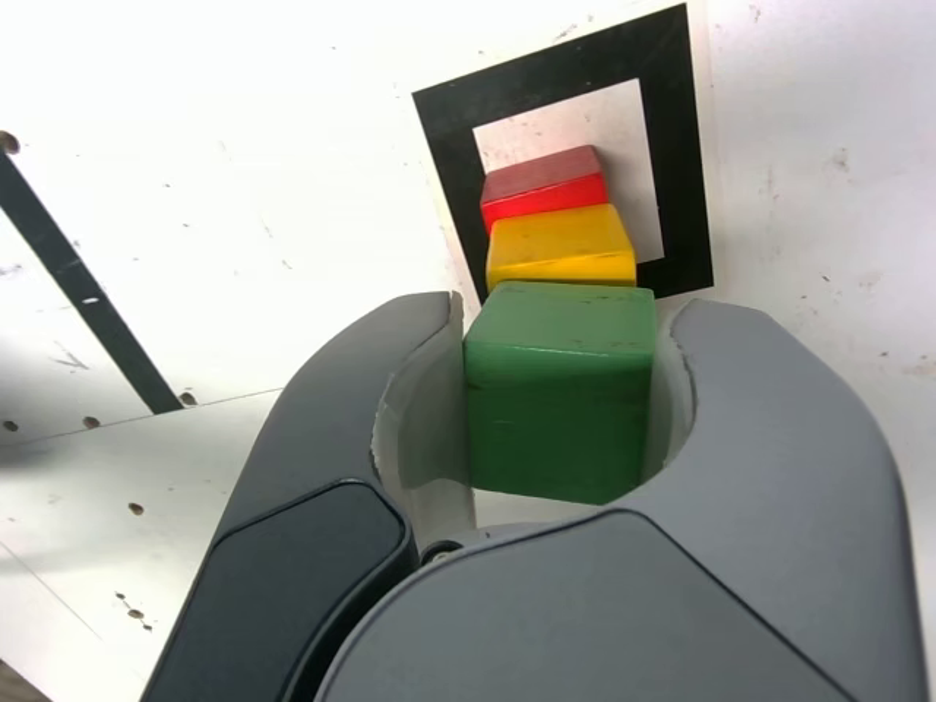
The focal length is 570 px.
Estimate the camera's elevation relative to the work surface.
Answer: 225 millimeters
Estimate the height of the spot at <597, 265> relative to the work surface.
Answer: 80 millimeters
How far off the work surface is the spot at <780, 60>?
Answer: 0 millimeters
